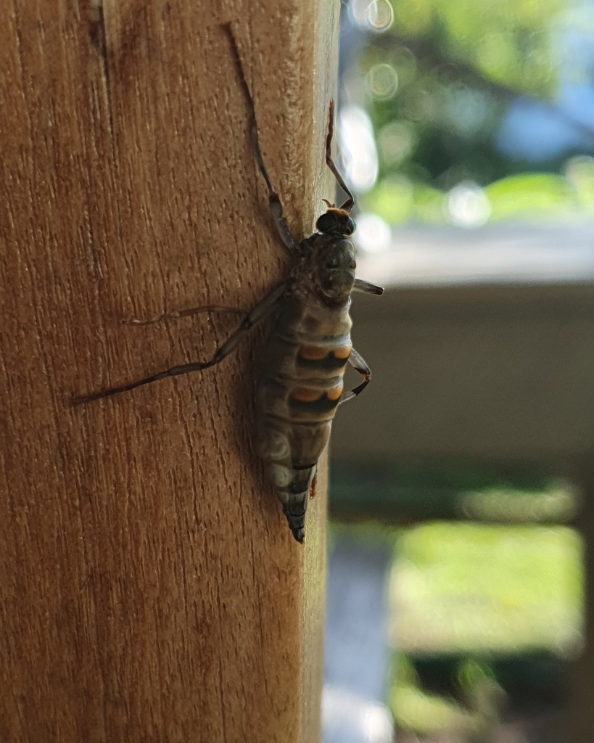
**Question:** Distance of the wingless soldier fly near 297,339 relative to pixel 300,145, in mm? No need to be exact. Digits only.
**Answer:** 15

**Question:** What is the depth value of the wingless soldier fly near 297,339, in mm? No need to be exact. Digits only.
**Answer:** 72

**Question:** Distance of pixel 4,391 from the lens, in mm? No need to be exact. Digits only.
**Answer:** 65

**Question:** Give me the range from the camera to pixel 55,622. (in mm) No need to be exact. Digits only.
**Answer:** 67

